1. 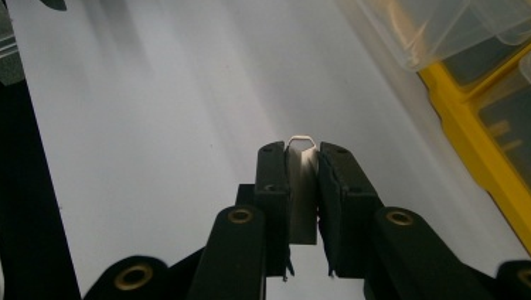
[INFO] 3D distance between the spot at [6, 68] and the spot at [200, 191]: 1203 mm
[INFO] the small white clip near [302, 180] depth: 94 mm
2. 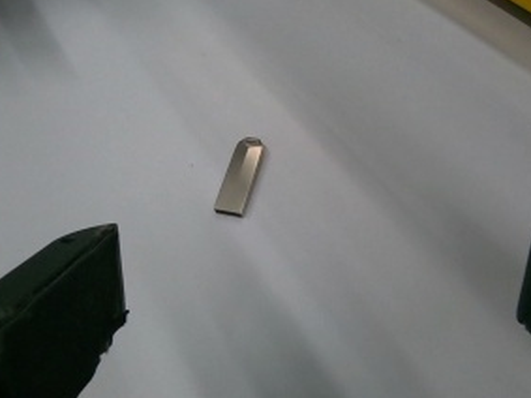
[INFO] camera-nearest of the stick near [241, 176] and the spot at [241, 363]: The spot at [241, 363]
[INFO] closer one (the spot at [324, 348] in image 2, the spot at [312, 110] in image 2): The spot at [324, 348] in image 2
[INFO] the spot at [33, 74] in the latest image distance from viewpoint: 235 mm
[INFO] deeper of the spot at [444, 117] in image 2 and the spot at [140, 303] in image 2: The spot at [444, 117] in image 2
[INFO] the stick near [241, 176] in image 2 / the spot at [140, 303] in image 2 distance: 66 mm
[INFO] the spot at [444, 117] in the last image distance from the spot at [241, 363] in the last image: 137 mm
